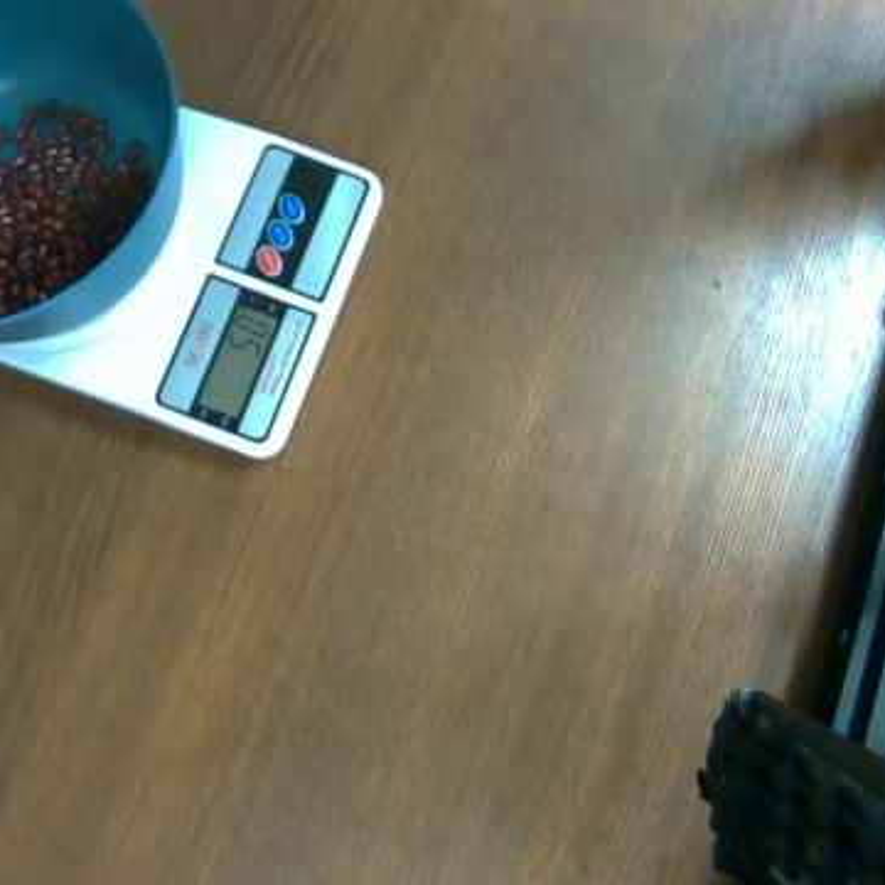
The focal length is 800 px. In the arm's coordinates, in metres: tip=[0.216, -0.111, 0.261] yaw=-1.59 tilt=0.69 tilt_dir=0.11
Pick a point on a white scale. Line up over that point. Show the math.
White scale: pixel (200, 355)
Going straight down, the gripper lands at: (410, 654)
Offset right in the picture ≈ -0.097 m
Offset up in the picture ≈ 0.136 m
Picture right, in the arm's axes = (cos(yaw), sin(yaw)) = (cos(-1.59), sin(-1.59)) = (-0.019, -1.000)
Picture up, in the arm's axes = (-sin(yaw), cos(yaw)) = (1.000, -0.019)
Move = offset right × picture right + offset up × picture up = -0.097 × (-0.019, -1.000) + 0.136 × (1.000, -0.019) = (0.138, 0.094) m
New position = tip + move = (0.216, -0.111) + (0.138, 0.094) = (0.354, -0.017) m
Distance to move = √(0.138² + 0.094²) = 0.167 m
Lined up already (within 0.02 m)? 0.167 ≥ 0.02, so no
